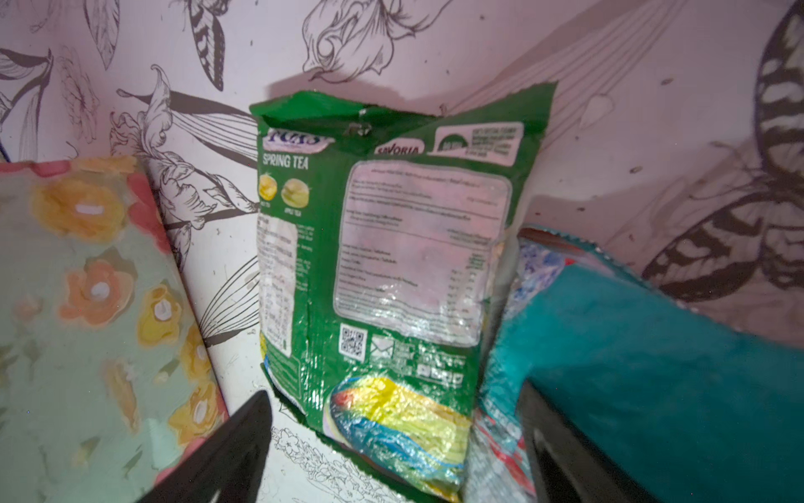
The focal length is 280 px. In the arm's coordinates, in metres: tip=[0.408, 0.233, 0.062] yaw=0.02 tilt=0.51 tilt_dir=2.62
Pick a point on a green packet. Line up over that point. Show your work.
Green packet: at (392, 269)
Spot straight below the gripper: (408, 378)
Error right in the picture ≈ -0.008 m
Error up in the picture ≈ 0.038 m
Picture right, in the arm's axes = (cos(yaw), sin(yaw)) = (cos(0.02), sin(0.02)) = (1.000, 0.020)
Picture up, in the arm's axes = (-sin(yaw), cos(yaw)) = (-0.020, 1.000)
Move = error right · picture right + error up · picture up = -0.008 · (1.000, 0.020) + 0.038 · (-0.020, 1.000) = (-0.009, 0.038) m
New position = tip + move = (0.408, 0.233) + (-0.009, 0.038) = (0.399, 0.271) m
Length of the move = √((-0.009)² + 0.038²) = 0.039 m
Lined up before the move (within 0.02 m)? 0.039 ≥ 0.02, so no
